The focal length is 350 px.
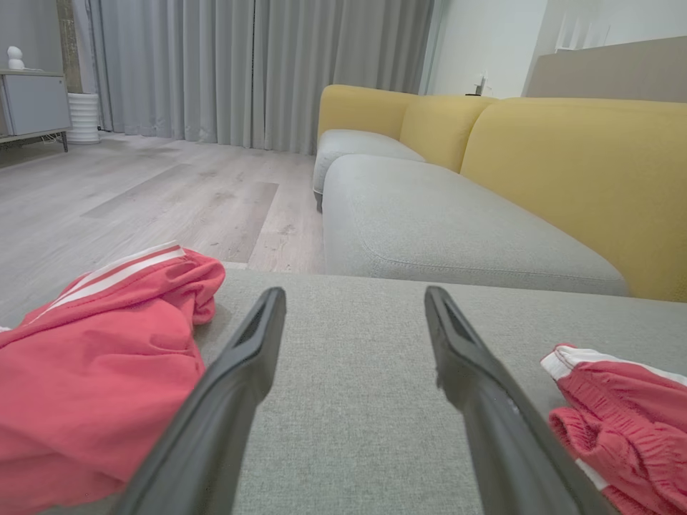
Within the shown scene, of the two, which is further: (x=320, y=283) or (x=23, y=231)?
(x=23, y=231)

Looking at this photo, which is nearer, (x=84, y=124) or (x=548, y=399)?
(x=548, y=399)

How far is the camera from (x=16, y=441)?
0.137 meters

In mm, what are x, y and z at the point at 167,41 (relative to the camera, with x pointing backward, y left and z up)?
(-3206, 1585, 1952)

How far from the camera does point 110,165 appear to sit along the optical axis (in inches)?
90.55

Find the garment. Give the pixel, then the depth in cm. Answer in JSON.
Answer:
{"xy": [683, 430], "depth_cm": 18.6}

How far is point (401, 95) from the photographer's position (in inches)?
109.36

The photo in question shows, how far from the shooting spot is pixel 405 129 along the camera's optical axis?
2.632 m

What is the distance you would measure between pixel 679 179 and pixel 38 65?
11.788 ft

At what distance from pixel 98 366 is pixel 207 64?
3788 millimetres

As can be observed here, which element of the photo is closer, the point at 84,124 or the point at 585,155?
the point at 585,155

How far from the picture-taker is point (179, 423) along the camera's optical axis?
61 millimetres

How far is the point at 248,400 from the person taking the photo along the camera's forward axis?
0.073 metres

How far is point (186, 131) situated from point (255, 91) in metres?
0.787

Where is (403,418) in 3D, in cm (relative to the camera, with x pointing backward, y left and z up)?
(-22.9, -4.1, -10.8)

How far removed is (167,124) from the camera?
11.417 feet

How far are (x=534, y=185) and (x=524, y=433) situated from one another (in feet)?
3.910

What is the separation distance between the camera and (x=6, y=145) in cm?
242.9
